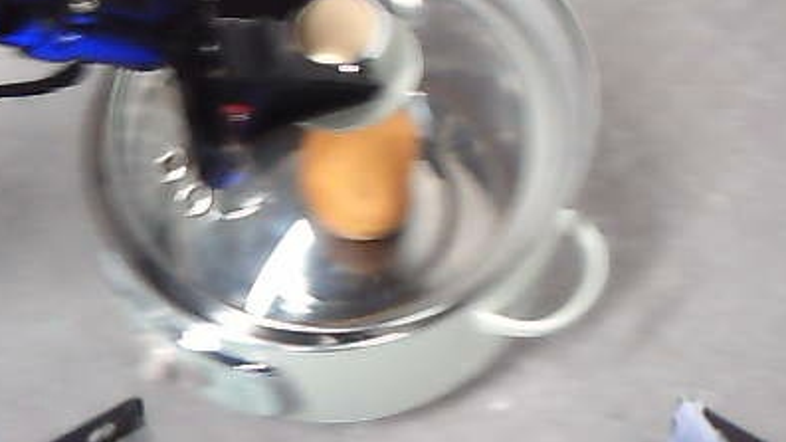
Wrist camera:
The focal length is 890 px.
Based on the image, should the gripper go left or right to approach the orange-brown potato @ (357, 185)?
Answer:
left
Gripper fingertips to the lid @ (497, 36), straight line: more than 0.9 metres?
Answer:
no
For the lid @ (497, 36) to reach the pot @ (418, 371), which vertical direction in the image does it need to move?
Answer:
down
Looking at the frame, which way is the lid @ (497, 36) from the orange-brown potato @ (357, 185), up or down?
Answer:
up
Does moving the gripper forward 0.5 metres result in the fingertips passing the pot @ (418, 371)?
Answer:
yes
